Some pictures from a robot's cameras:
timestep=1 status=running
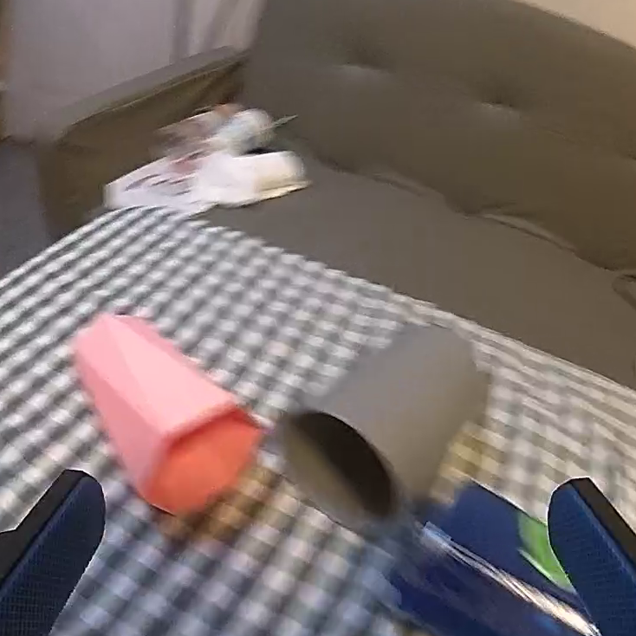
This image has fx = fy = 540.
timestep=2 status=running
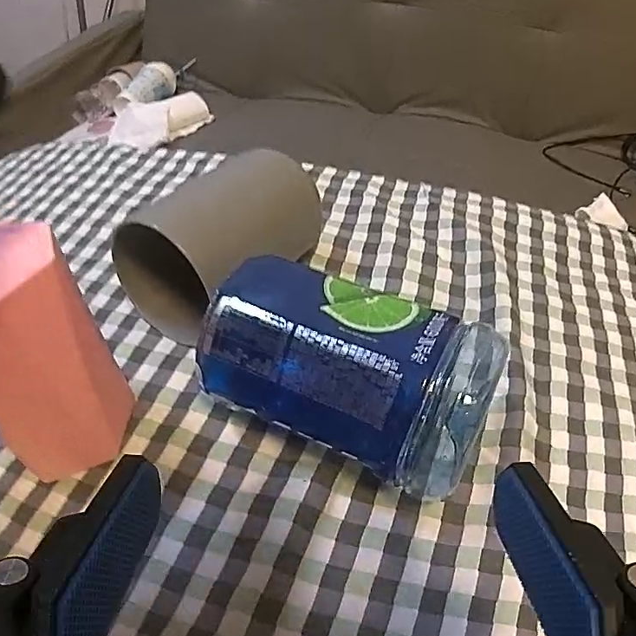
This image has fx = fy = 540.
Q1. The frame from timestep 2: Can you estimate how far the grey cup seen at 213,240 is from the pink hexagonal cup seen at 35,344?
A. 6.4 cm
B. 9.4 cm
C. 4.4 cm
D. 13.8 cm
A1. B.

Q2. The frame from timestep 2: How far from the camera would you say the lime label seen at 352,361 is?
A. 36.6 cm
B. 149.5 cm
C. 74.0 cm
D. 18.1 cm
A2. D.

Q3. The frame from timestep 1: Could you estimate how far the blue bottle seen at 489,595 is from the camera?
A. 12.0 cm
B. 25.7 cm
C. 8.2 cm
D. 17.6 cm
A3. D.

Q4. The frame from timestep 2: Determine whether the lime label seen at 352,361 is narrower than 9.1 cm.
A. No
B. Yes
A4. B.

